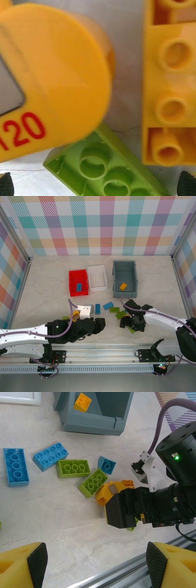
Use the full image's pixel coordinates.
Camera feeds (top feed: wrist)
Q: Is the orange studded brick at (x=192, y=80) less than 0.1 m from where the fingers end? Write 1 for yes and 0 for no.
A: 1
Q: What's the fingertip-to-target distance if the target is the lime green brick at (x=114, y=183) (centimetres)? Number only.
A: 0.9
